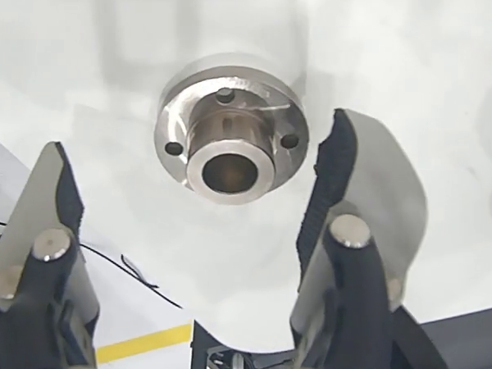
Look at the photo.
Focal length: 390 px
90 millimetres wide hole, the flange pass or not Yep
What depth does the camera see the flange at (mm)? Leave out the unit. 124
